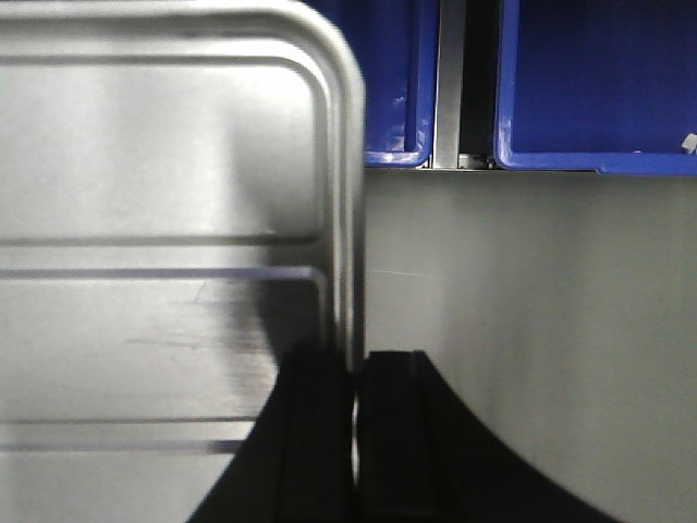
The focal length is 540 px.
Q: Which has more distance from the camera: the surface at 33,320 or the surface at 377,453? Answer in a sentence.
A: Of the surface at 377,453 and the surface at 33,320, the more remote from the camera is the surface at 33,320.
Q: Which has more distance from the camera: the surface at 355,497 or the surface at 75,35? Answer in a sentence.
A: Of the surface at 75,35 and the surface at 355,497, the more remote from the camera is the surface at 75,35.
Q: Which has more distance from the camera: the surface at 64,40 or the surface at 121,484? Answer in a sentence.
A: Of the surface at 121,484 and the surface at 64,40, the more remote from the camera is the surface at 121,484.
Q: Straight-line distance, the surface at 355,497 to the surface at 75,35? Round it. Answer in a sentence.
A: The real-world distance between the surface at 355,497 and the surface at 75,35 is approximately 10 cm.
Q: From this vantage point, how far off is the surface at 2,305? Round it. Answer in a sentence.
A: The range from the camera to the surface at 2,305 is 13 cm.
